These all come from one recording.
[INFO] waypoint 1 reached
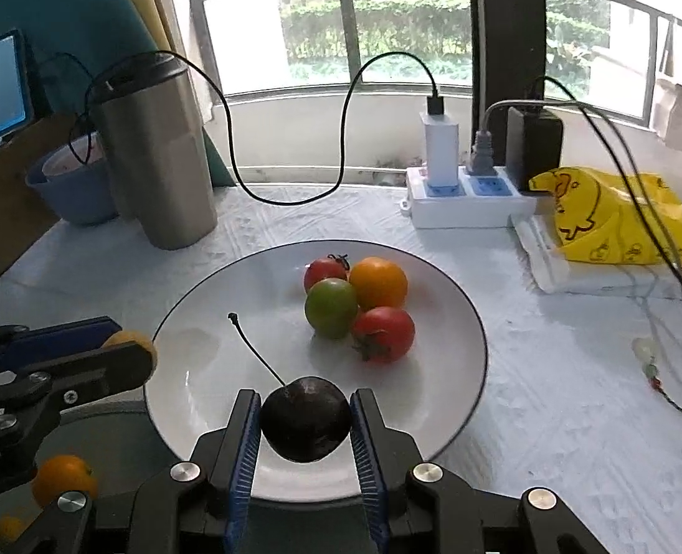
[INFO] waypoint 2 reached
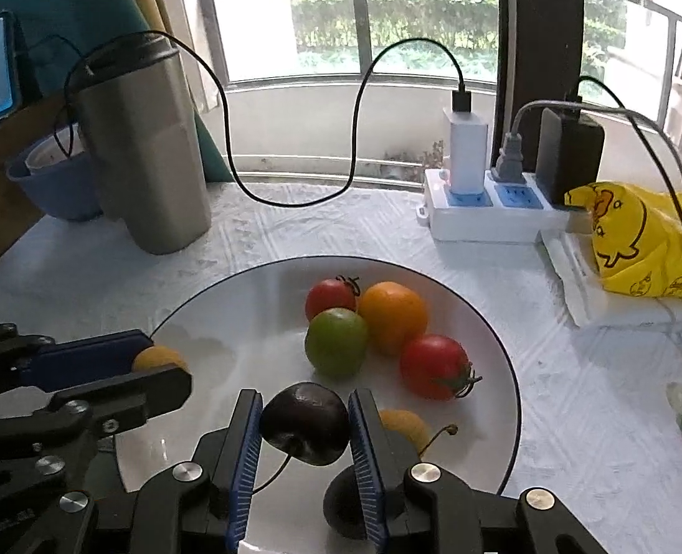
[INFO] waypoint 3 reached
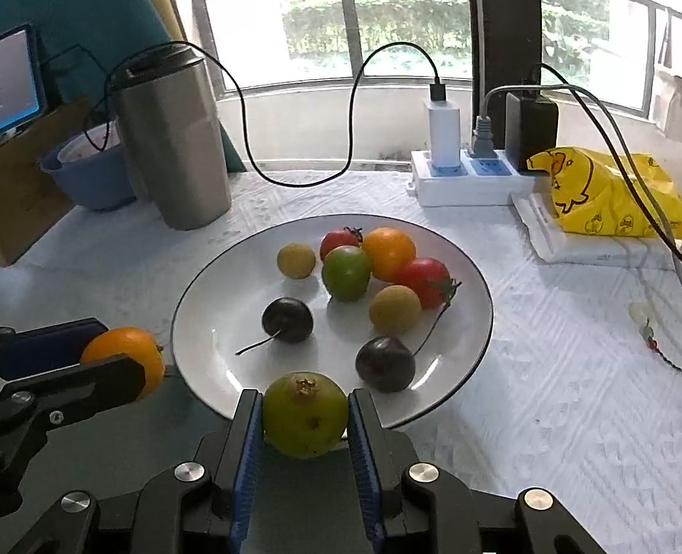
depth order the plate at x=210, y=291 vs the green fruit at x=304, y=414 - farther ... the plate
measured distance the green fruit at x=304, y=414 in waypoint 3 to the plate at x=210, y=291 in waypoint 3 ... 14.7 cm
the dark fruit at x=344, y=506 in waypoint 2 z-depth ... 11.6 cm
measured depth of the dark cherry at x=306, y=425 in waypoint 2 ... 10.3 cm
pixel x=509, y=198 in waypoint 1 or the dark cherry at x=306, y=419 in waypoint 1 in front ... the dark cherry at x=306, y=419 in waypoint 1
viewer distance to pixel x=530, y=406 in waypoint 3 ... 17.2 cm
